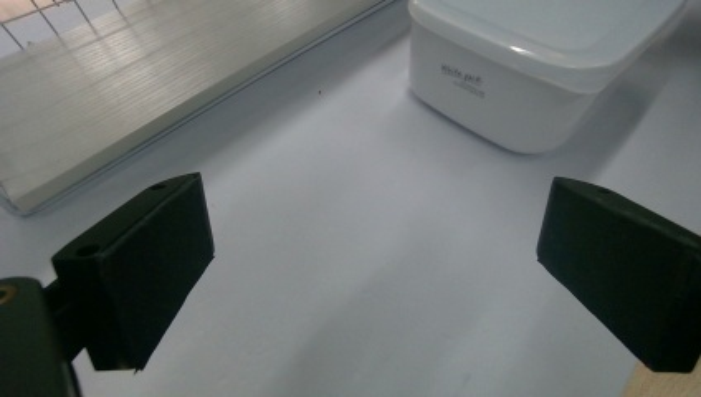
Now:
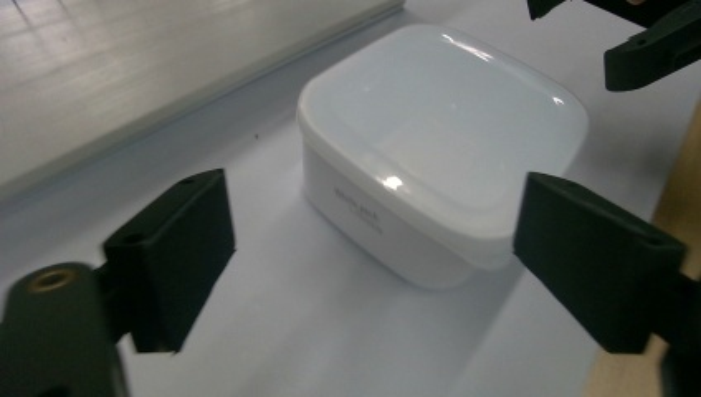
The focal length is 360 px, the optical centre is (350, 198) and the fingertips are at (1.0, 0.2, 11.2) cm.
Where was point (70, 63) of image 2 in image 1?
[128, 63]
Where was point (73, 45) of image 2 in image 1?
[131, 47]
